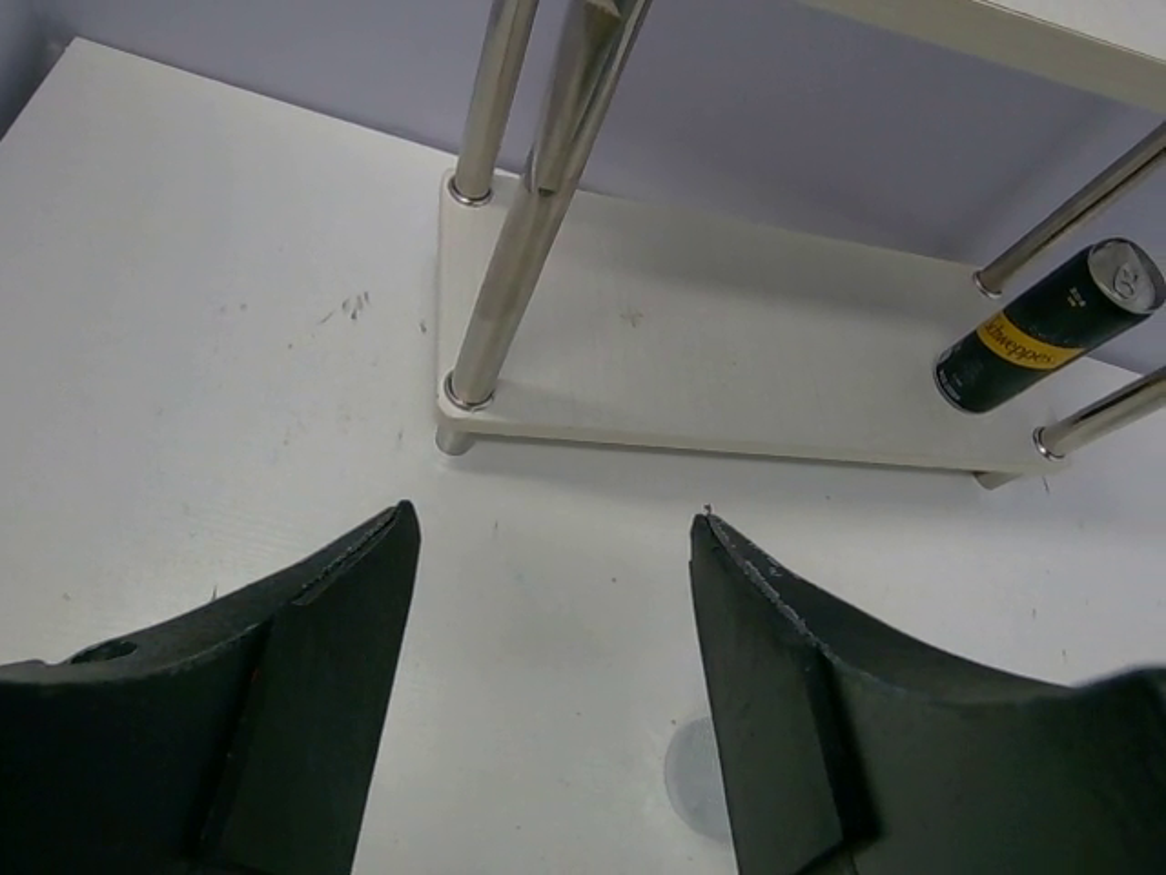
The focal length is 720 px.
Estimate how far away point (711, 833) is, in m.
0.413
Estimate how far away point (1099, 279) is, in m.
0.427
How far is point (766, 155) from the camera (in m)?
0.568
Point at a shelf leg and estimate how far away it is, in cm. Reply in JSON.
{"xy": [602, 28], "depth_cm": 22.2}
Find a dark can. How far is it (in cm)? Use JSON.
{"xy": [1106, 290], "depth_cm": 42.6}
